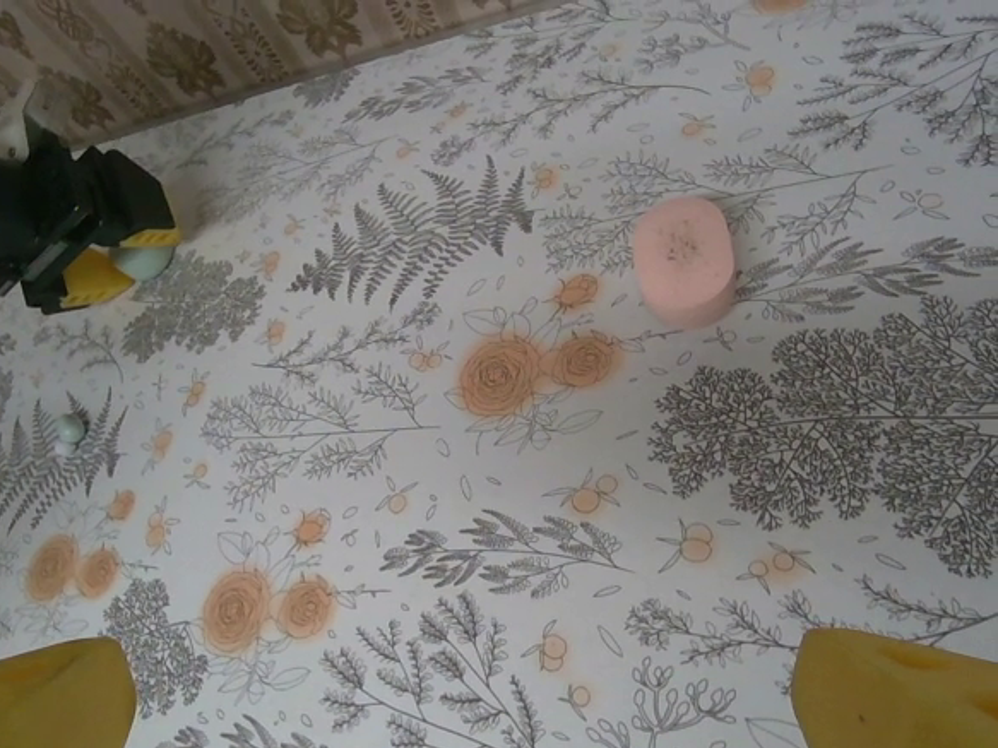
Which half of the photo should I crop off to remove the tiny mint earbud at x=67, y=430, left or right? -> left
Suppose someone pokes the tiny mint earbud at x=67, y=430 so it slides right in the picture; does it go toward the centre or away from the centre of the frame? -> toward the centre
